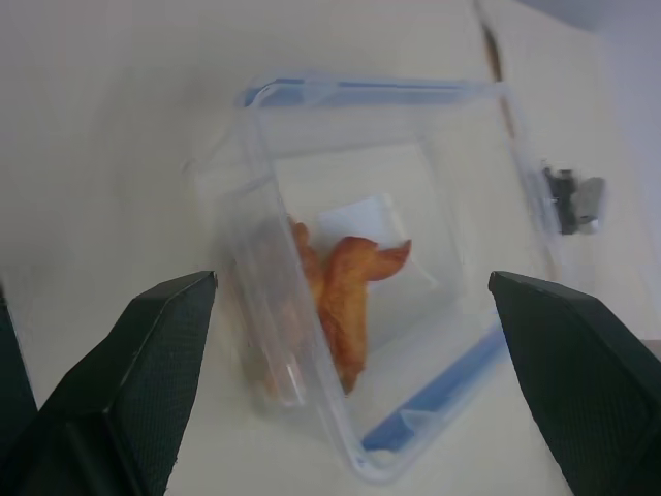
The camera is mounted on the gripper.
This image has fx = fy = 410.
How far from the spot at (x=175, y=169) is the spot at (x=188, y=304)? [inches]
5
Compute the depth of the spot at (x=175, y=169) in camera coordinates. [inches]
7
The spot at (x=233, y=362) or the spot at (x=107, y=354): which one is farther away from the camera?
spot at (x=233, y=362)
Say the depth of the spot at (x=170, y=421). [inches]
3
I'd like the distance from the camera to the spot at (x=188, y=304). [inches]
3
